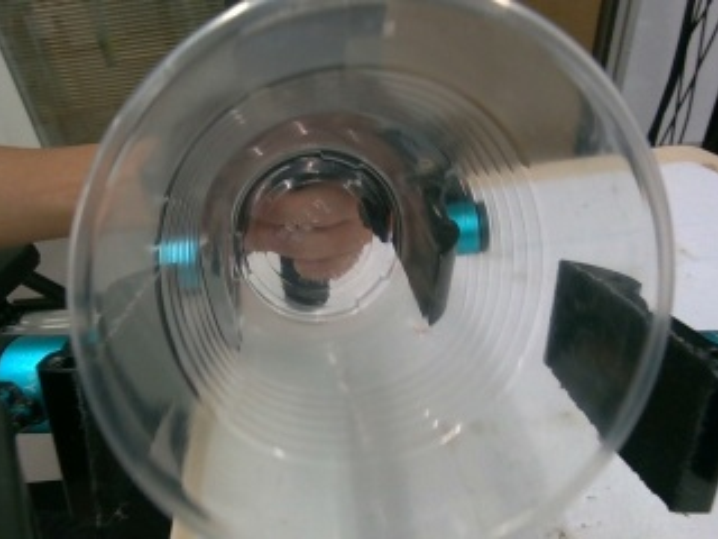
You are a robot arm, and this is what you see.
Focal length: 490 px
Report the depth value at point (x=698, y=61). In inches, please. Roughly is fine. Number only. 45
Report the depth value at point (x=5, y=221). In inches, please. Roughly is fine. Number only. 11
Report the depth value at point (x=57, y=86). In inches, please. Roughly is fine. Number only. 69
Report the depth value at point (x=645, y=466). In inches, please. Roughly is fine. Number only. 3
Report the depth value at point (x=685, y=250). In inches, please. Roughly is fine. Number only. 17
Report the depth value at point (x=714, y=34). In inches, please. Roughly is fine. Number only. 45
